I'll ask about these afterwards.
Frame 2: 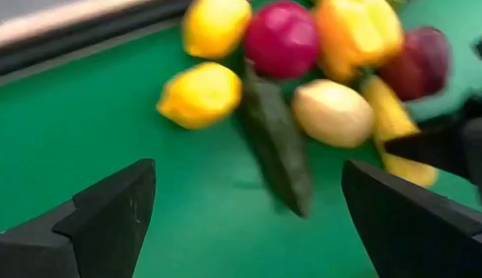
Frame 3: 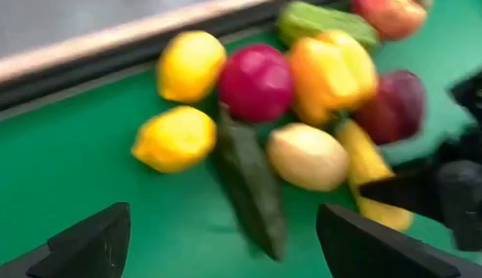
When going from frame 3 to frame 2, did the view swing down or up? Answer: down
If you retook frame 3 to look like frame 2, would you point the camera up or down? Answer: down
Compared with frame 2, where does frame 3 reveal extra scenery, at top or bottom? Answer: top
